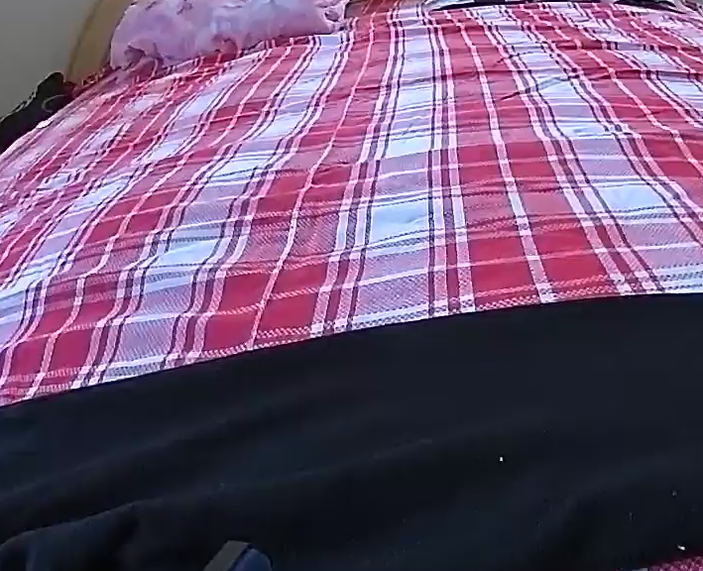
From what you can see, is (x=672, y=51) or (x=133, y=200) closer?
(x=133, y=200)

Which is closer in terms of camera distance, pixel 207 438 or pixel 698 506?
pixel 698 506

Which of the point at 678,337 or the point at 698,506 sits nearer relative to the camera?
the point at 698,506

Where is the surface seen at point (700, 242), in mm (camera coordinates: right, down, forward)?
(219, -33, 345)

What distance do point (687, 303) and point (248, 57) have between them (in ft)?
3.44

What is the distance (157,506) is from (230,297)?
0.17 meters

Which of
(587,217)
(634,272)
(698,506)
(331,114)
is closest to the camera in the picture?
(698,506)

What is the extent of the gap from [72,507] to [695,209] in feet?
1.42

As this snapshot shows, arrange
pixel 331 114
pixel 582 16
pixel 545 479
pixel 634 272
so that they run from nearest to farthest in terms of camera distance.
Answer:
pixel 545 479 → pixel 634 272 → pixel 331 114 → pixel 582 16

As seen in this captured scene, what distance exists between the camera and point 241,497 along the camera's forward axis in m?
0.24

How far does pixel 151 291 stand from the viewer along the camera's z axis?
1.407ft

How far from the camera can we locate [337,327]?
345mm

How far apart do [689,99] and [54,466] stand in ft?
2.30

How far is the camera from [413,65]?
0.85m

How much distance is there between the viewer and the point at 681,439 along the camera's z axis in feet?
0.66

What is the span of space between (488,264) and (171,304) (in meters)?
0.21

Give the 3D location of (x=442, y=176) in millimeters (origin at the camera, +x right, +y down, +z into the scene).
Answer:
(72, -89, 496)

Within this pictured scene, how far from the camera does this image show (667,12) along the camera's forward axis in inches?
44.32

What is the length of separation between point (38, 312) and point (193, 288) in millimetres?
147

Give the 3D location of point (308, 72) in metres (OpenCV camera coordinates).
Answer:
(-0.081, -0.333, 0.931)

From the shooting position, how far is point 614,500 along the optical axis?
0.18 m

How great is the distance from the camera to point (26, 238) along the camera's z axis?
1.925ft

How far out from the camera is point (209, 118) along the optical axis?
813 millimetres
